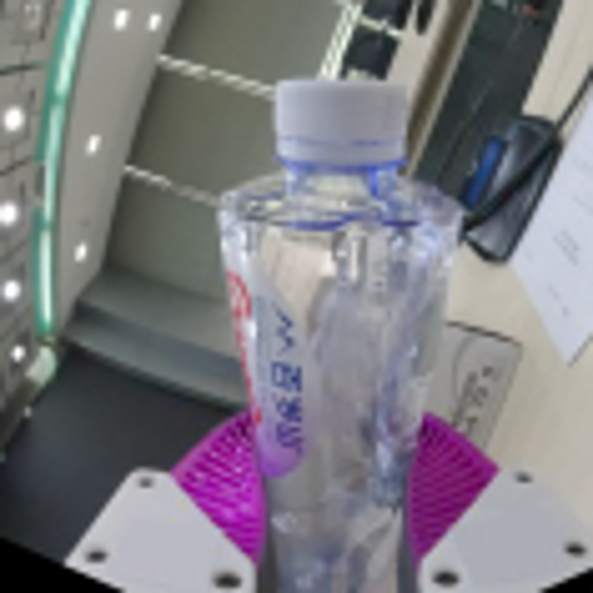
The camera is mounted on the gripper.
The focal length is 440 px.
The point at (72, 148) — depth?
3.39 m
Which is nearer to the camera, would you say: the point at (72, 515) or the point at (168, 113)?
the point at (72, 515)
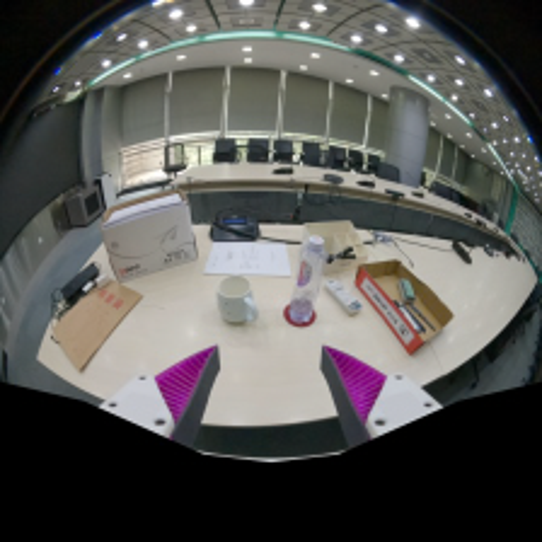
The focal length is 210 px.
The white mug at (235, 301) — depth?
0.48 m
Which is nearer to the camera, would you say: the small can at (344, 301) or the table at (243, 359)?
the table
